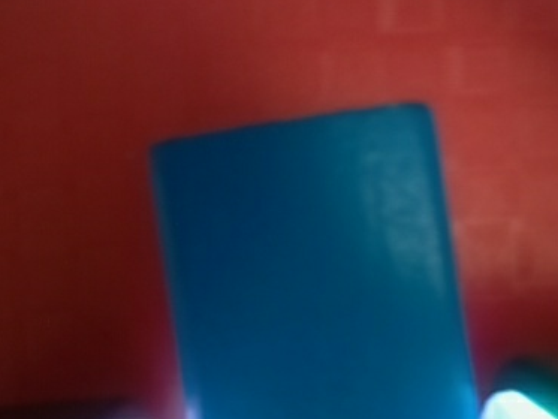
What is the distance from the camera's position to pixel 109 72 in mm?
80

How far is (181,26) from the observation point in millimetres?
79

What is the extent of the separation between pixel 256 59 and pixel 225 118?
10mm

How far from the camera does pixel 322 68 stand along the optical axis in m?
0.077

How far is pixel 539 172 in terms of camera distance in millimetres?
73

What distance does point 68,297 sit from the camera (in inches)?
3.12

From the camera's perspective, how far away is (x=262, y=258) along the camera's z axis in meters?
0.060

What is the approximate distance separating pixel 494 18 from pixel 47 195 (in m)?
0.075

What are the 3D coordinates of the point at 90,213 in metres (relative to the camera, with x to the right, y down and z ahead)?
(-0.029, 0.001, 0.079)

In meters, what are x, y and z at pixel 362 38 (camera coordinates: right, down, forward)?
(0.013, -0.026, 0.077)

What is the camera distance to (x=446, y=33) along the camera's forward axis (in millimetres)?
75

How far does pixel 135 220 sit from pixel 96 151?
0.012 m

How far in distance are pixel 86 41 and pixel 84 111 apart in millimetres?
11

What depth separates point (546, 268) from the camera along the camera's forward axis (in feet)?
0.238

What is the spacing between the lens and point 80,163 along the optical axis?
0.080 meters

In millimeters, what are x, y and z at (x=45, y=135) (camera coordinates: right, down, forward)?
(-37, -12, 81)

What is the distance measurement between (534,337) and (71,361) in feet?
0.241
